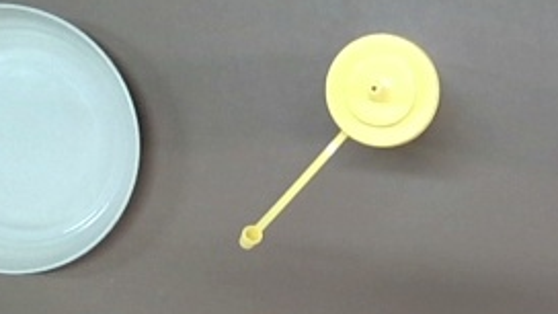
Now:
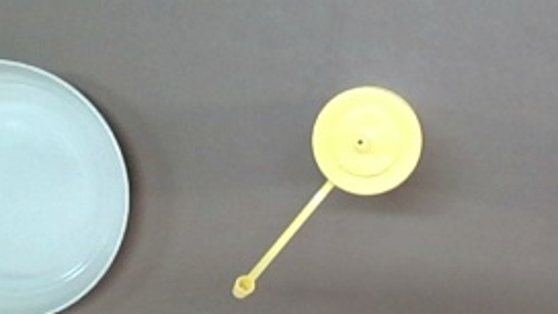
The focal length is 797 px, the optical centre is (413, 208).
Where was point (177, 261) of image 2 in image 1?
[187, 216]
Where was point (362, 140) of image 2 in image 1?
[376, 87]
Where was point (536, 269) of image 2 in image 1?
[554, 236]
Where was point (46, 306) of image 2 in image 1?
[54, 258]
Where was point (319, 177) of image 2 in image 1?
[331, 128]
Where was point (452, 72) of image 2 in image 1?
[473, 29]
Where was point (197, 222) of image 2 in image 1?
[209, 177]
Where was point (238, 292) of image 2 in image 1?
[245, 242]
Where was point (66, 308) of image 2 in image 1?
[74, 260]
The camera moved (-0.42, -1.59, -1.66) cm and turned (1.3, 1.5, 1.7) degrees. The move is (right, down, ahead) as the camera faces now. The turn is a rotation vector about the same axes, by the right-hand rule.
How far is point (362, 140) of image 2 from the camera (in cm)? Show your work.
Same point in image 1: (376, 87)
Lens distortion: small
Corrected for the turn = (376, 87) rotated by (-1.3, -1.5, -1.7) degrees = (352, 107)
Shift in y = 107 - 140 = -33 px
Pixels from centre = 107 - 208 = -101 px
Depth = (focal length × move down - pixels from centre × move ahead) / shift = (797 × (-1.59) - (-101) × (-1.66)) / (-33) = (-1267.23 - 167.66) / (-33) = -1434.89 / (-33) = 43.5 cm
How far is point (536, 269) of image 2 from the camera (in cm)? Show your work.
Same point in image 1: (554, 236)
Lens distortion: small
Corrected for the turn = (554, 236) rotated by (-1.3, -1.5, -1.7) degrees = (534, 250)
Shift in y = 250 - 269 = -19 px
Pixels from centre = 250 - 208 = 42 px
Depth = (focal length × move down - pixels from centre × move ahead) / shift = (797 × (-1.59) - 42 × (-1.66)) / (-19) = (-1267.23 - (-69.72)) / (-19) = -1197.51 / (-19) = 63.0 cm
